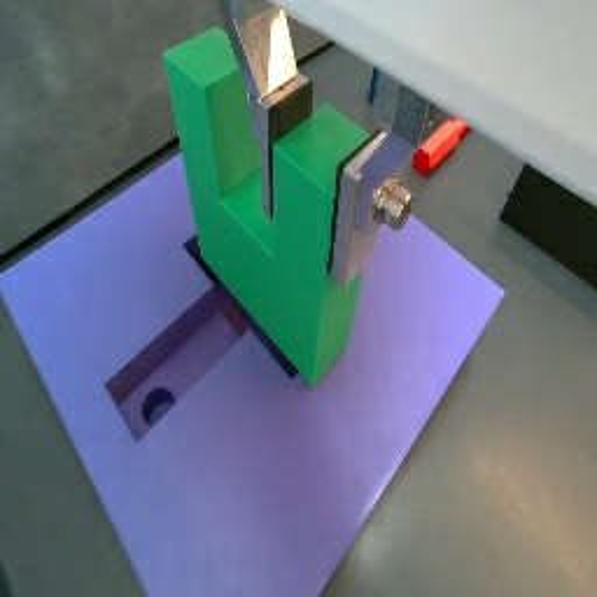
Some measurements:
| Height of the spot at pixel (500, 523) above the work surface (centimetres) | 0.0 |
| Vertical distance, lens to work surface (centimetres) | 23.2 |
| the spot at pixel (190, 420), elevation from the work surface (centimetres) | 5.3 |
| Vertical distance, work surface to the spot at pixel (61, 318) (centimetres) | 5.4 |
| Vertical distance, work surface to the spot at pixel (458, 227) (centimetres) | 0.0 |
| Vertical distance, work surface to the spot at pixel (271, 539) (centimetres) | 5.4 |
